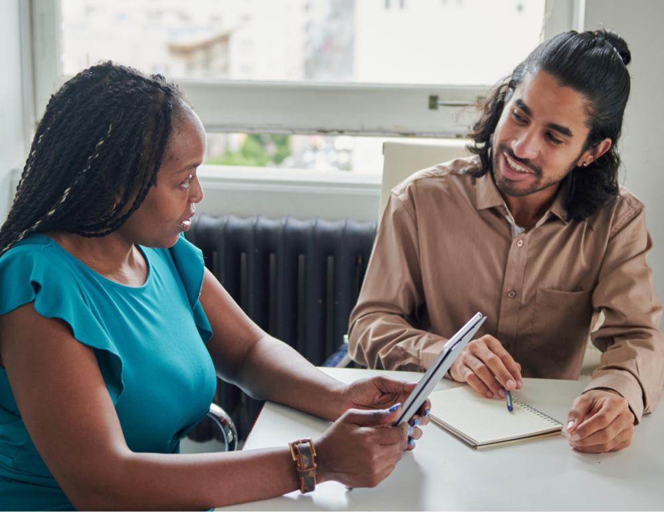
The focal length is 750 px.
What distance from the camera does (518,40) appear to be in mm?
2371

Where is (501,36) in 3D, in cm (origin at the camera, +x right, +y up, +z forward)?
(54, 70, 238)

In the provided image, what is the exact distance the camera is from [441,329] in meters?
1.69

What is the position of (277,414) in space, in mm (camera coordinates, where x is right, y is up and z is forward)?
(-92, -264, 1253)

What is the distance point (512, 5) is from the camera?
7.70 ft

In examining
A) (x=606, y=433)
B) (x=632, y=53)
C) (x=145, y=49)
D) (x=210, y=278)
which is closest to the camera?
(x=606, y=433)

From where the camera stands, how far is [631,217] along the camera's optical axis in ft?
5.38

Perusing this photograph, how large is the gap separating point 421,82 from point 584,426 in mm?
1511

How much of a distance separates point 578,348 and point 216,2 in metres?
1.58

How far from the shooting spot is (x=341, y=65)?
242 cm

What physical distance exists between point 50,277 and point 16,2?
1.71 m

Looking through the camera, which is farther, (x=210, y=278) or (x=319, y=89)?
(x=319, y=89)

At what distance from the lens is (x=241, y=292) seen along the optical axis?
235 cm

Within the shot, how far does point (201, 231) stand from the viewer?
2.29m

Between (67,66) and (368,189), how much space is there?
1.09 metres

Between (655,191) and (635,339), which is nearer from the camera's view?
(635,339)

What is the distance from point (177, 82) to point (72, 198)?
1.50m

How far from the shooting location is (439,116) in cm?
240

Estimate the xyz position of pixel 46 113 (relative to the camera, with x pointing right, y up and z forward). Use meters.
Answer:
(-0.42, 0.21, 1.10)

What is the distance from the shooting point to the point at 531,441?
3.84ft

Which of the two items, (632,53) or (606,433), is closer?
(606,433)

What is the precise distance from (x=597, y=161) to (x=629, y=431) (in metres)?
0.73

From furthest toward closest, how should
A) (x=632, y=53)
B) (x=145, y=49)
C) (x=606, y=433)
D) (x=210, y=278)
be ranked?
(x=145, y=49)
(x=632, y=53)
(x=210, y=278)
(x=606, y=433)
